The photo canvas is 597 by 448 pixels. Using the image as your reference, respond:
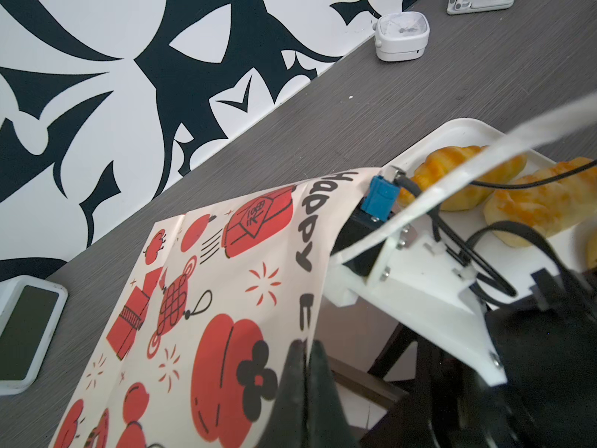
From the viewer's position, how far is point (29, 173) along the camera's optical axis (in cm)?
38.6

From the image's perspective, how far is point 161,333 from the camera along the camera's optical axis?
0.179 m

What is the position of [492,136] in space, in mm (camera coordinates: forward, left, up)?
(327, -262, 111)

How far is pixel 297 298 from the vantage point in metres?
0.103

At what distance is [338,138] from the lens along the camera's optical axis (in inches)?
16.37

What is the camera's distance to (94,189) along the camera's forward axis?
0.447 meters

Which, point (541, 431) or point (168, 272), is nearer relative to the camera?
point (541, 431)

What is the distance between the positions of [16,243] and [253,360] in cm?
56.0

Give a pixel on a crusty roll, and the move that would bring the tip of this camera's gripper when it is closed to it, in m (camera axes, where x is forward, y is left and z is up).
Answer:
(546, 201), offset (0.137, -0.237, 0.068)

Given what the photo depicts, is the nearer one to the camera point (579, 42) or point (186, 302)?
point (186, 302)

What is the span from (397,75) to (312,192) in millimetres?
434

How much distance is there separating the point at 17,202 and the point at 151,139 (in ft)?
0.704

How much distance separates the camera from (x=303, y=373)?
0.259 ft

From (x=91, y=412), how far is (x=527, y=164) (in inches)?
20.72

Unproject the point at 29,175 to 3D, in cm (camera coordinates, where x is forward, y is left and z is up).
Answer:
(38.8, 40.9, 6.9)

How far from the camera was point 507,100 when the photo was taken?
0.354 meters

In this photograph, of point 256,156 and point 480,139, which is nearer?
point 480,139

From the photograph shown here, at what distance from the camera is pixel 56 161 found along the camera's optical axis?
15.53 inches
